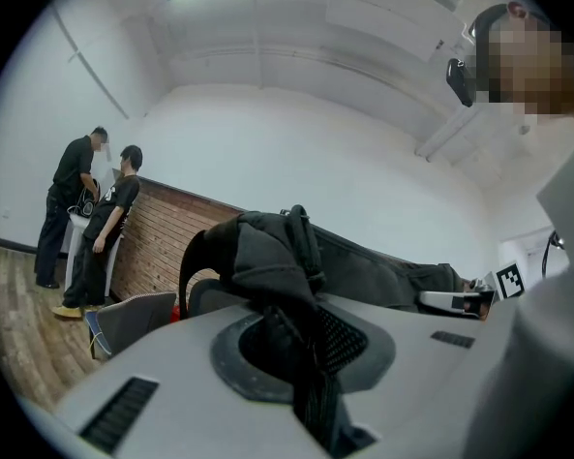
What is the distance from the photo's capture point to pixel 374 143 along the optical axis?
1215mm

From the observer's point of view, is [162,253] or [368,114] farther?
[368,114]

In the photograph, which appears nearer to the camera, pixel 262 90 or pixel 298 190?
pixel 298 190

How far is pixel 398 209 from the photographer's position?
1.084 m

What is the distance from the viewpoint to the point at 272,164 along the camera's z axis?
1.129 m

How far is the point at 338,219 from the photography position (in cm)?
105.1

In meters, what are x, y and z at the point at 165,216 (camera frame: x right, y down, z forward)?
(-1.144, -0.112, 1.153)

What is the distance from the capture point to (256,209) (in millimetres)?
1049

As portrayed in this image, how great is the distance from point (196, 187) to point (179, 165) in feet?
1.170

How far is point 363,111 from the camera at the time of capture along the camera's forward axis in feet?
4.281

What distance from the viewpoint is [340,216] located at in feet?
3.465

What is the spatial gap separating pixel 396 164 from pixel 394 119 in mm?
666

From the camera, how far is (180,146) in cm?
116.1

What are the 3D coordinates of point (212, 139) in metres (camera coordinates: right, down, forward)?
(-0.718, -0.843, 1.174)

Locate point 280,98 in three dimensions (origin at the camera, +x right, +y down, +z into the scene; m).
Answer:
(-0.095, -1.487, 1.309)

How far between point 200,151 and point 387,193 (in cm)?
174.3

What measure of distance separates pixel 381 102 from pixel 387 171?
876 mm

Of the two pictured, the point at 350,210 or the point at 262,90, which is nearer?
the point at 350,210

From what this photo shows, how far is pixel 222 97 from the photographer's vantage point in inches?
51.73

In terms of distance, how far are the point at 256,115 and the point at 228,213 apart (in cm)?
104.1

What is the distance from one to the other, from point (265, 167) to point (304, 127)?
59.5 centimetres
